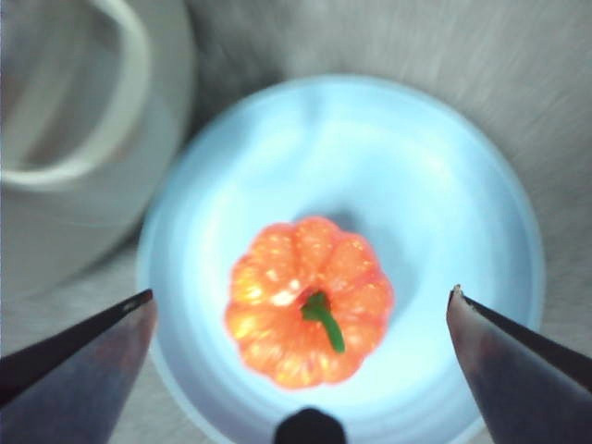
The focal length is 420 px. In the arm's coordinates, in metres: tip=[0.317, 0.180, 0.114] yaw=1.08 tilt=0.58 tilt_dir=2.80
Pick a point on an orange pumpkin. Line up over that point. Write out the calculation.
Orange pumpkin: at (309, 309)
Where the gripper would land: (311, 302)
Error right in the image ≈ -0.001 m
Error up in the image ≈ -0.003 m
Image right, in the arm's axes = (cos(yaw), sin(yaw)) = (cos(1.08), sin(1.08)) = (0.471, 0.882)
Image up, in the arm's axes = (-sin(yaw), cos(yaw)) = (-0.882, 0.471)
Move = error right × image right + error up × image up = -0.001 × (0.471, 0.882) + (-0.003) × (-0.882, 0.471) = (0.002, -0.002) m
Goal = tip + move = (0.317, 0.180) + (0.002, -0.002) = (0.319, 0.178) m
Length of the move = √(0.002² + (-0.002)²) = 0.003 m
Lined up to begin with (within 0.02 m)? 0.003 < 0.02, so yes
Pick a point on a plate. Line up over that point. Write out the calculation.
Plate: at (364, 153)
Where the gripper would land: (311, 302)
Error right in the image ≈ 0.026 m
Error up in the image ≈ 0.083 m
Image right, in the arm's axes = (cos(yaw), sin(yaw)) = (cos(1.08), sin(1.08)) = (0.471, 0.882)
Image up, in the arm's axes = (-sin(yaw), cos(yaw)) = (-0.882, 0.471)
Move = error right × image right + error up × image up = 0.026 × (0.471, 0.882) + 0.083 × (-0.882, 0.471) = (-0.061, 0.062) m
Goal = tip + move = (0.317, 0.180) + (-0.061, 0.062) = (0.256, 0.242) m
Length of the move = √((-0.061)² + 0.062²) = 0.087 m
Lined up to begin with (within 0.02 m)? 0.087 ≥ 0.02, so no
